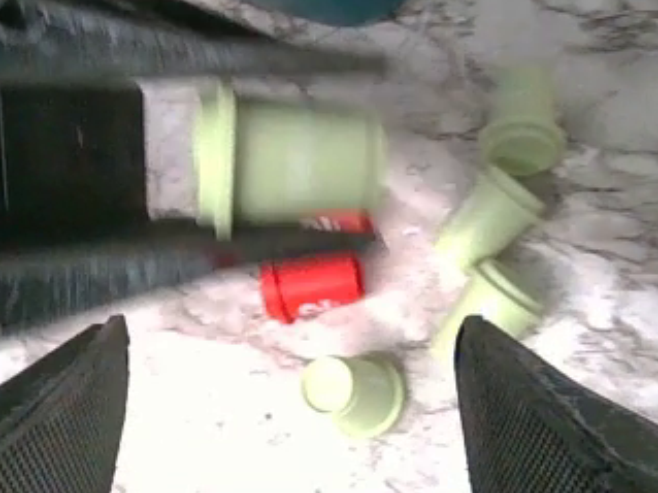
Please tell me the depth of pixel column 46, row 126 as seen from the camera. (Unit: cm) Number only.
19.7
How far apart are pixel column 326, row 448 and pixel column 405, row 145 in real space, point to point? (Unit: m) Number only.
0.149
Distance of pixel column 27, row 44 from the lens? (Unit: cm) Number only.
16.1
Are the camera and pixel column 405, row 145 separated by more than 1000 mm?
No.
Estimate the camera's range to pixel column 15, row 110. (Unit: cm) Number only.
19.0
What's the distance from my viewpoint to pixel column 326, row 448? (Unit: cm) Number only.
36.3
